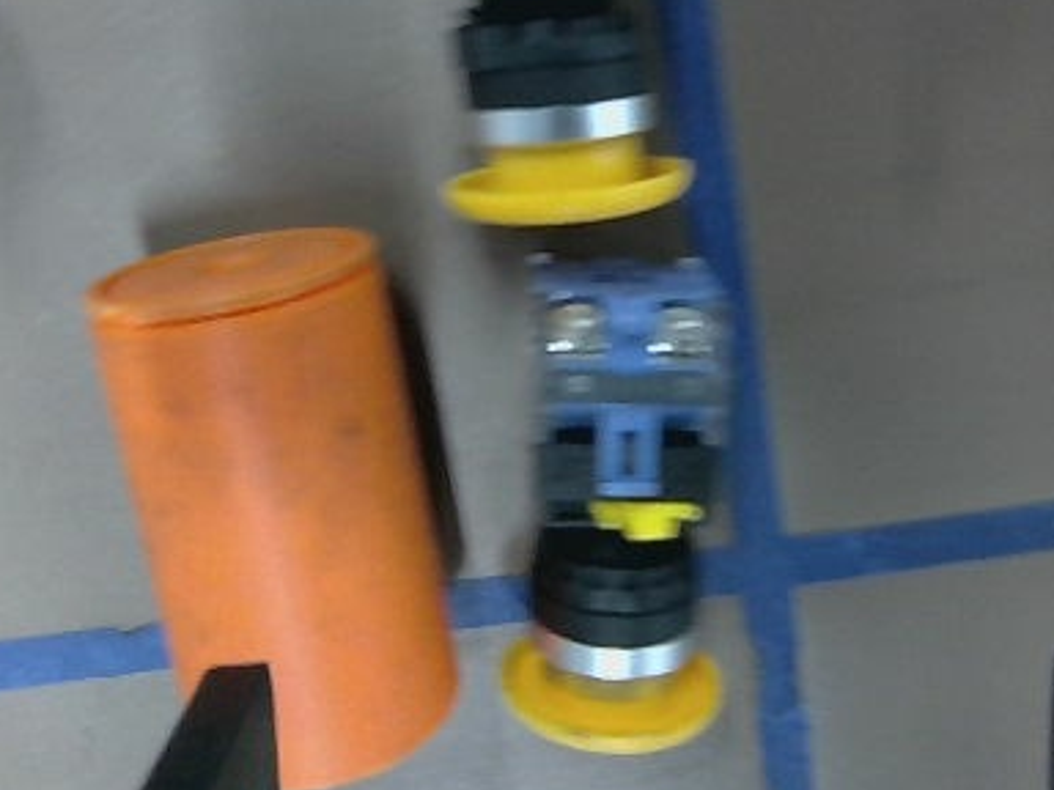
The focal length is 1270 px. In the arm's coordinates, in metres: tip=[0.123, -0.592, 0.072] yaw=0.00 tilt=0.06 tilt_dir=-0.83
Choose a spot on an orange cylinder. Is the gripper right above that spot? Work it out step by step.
Orange cylinder: pixel (251, 349)
Where the gripper would land: (620, 539)
Gap right in the image ≈ -0.055 m
Gap up in the image ≈ 0.036 m
Image right, in the arm's axes = (cos(yaw), sin(yaw)) = (cos(0.00), sin(0.00)) = (1.000, 0.000)
Image up, in the arm's axes = (-sin(yaw), cos(yaw)) = (0.000, 1.000)
Move = gap right × image right + gap up × image up = -0.055 × (1.000, 0.000) + 0.036 × (0.000, 1.000) = (-0.055, 0.036) m
Target = tip + move = (0.123, -0.592) + (-0.055, 0.036) = (0.068, -0.556) m
Length of the move = √((-0.055)² + 0.036²) = 0.066 m
Lined up (within 0.02 m)? 0.066 ≥ 0.02, so no
